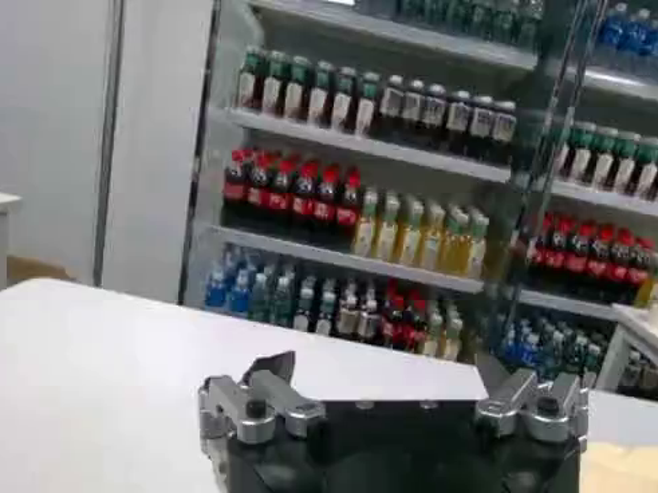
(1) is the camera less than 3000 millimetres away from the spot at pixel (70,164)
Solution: yep
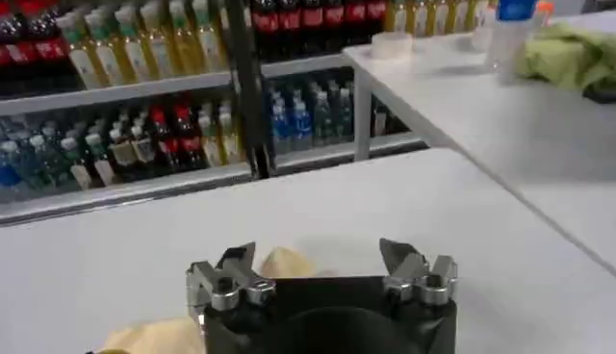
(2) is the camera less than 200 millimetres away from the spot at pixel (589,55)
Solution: nope
